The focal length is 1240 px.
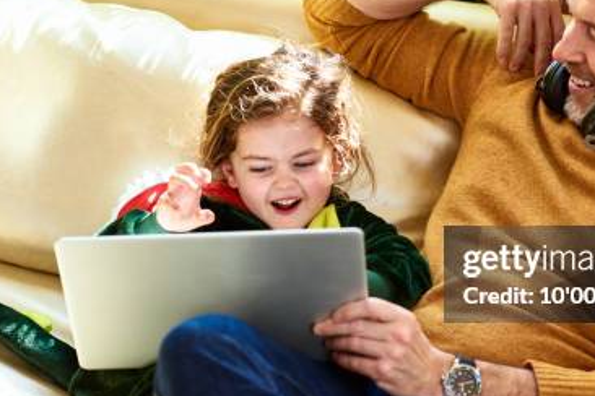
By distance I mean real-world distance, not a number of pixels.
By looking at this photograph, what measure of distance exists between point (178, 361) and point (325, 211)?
39 cm

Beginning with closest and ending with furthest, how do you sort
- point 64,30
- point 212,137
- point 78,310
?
point 78,310
point 212,137
point 64,30

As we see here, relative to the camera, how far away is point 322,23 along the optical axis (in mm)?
1937

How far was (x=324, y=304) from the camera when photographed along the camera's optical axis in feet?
4.70

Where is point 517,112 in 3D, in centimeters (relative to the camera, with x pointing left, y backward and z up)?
(-31, -174, 12)

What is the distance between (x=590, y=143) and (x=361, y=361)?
451 millimetres

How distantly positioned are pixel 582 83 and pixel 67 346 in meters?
0.79

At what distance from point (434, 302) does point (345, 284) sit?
29 cm

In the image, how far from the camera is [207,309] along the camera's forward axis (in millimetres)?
1424

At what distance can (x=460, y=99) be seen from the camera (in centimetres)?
186

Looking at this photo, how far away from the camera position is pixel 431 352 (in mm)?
1496

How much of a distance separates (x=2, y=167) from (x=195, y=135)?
0.32 metres

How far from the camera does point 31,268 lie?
1949 millimetres

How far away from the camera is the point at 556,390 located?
1.46m

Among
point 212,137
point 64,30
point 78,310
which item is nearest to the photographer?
point 78,310

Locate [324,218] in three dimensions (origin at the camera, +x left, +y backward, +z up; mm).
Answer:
(-36, -1647, -27)

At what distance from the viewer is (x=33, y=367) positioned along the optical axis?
172cm

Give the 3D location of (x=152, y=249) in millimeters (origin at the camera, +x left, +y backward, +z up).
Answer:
(155, -1336, -55)

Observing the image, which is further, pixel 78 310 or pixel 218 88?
pixel 218 88

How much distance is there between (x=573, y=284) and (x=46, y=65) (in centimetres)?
88

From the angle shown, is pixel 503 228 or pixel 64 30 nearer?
pixel 503 228

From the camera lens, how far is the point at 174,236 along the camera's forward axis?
1.33 metres
